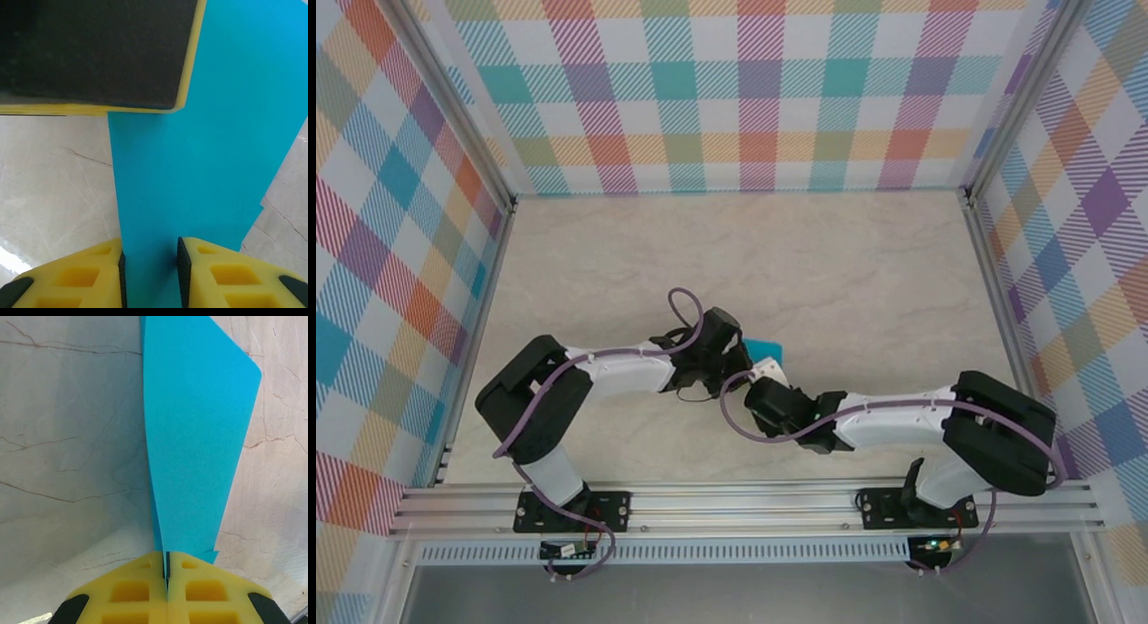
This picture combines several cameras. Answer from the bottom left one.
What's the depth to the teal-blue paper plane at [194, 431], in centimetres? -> Estimated at 11.5 centimetres.
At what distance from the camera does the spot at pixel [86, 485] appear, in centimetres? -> 9.3 centimetres, roughly.
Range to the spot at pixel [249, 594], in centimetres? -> It's roughly 6.0 centimetres from the lens.
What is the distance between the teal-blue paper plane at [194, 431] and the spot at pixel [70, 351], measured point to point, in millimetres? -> Estimated: 61 millimetres.
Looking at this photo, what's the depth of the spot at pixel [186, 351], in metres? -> It's roughly 0.099 metres from the lens.
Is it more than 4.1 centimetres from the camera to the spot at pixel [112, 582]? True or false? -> true
